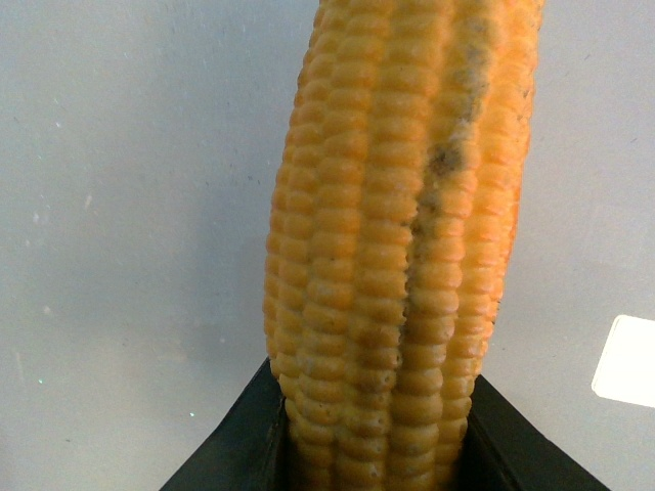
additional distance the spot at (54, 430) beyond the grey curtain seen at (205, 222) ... Not in frame
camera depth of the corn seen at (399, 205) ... 6.0 cm
